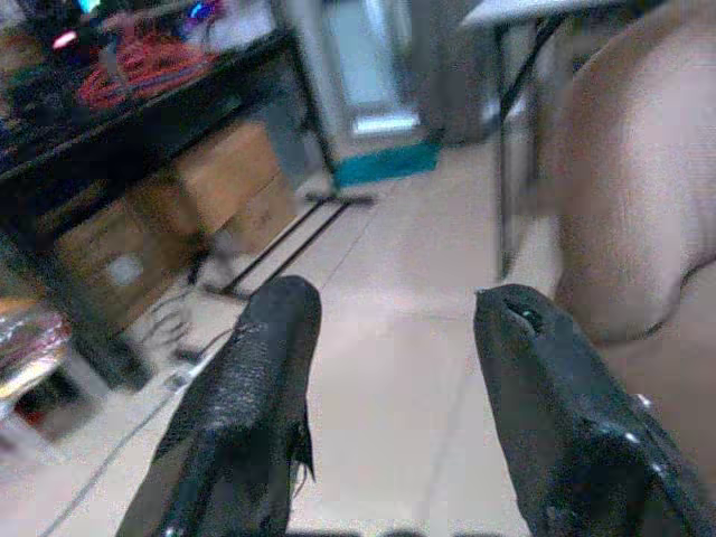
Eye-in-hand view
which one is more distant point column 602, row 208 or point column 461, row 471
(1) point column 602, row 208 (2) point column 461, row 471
2
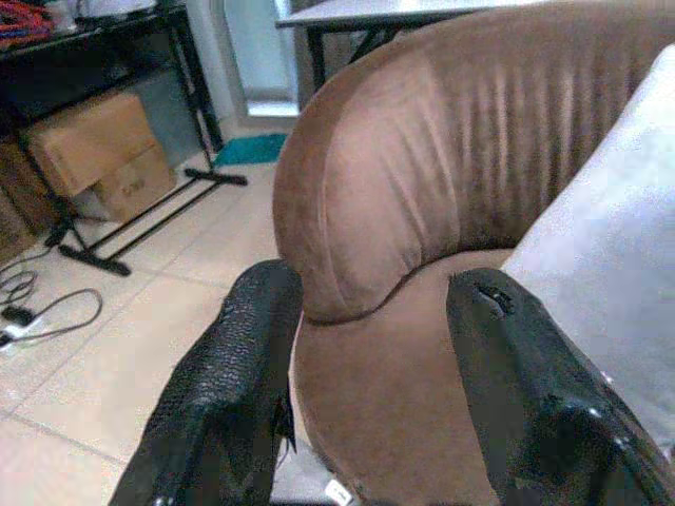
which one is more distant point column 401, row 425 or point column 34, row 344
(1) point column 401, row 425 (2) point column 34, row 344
2
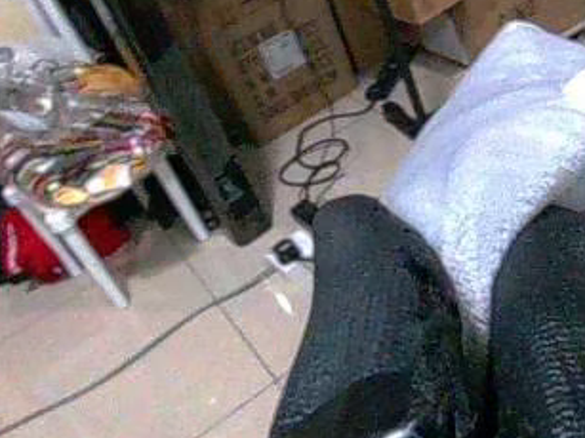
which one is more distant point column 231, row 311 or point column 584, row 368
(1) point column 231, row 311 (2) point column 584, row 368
1
